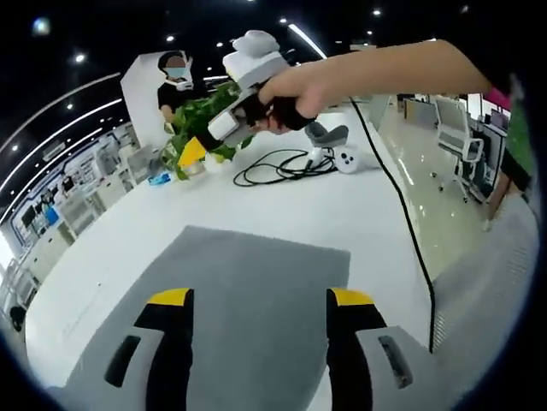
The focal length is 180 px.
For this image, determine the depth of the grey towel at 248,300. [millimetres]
~217 millimetres
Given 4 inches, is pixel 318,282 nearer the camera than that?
No
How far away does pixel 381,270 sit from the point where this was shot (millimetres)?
~202 millimetres
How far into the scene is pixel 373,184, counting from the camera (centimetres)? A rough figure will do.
~37 centimetres
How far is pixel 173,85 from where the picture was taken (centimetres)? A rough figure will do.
~108 centimetres
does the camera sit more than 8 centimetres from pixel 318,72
Yes
